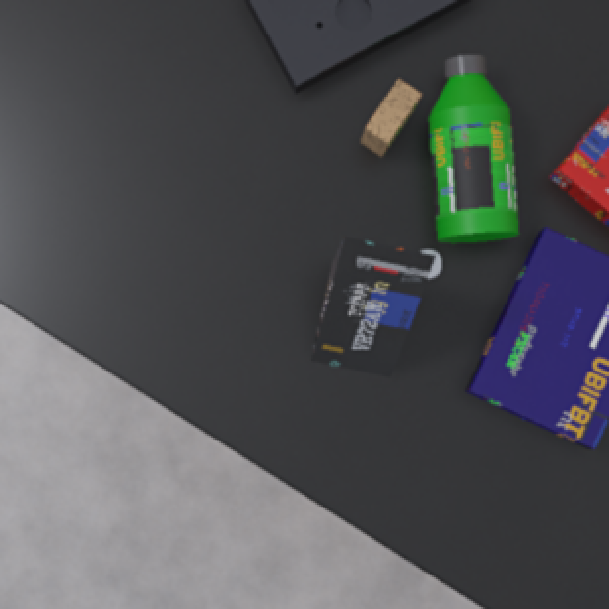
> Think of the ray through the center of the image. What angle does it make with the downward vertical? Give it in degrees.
5
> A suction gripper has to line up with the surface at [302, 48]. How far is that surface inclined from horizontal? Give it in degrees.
0
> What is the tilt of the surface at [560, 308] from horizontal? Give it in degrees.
0
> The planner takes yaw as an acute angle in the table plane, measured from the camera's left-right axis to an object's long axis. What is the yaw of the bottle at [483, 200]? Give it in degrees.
86
